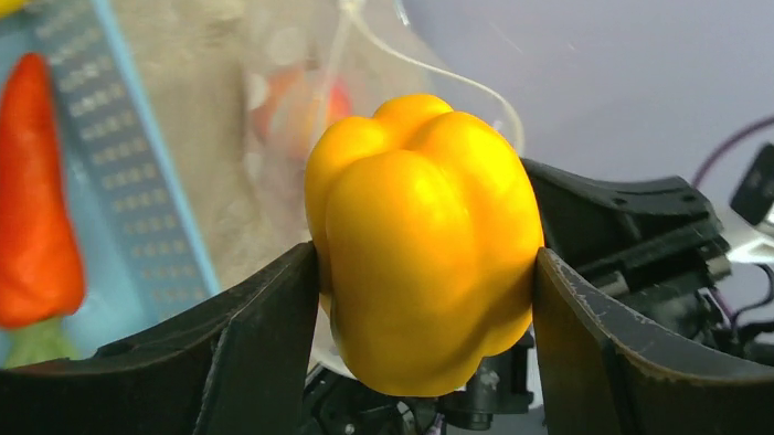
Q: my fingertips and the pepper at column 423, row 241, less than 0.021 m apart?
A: No.
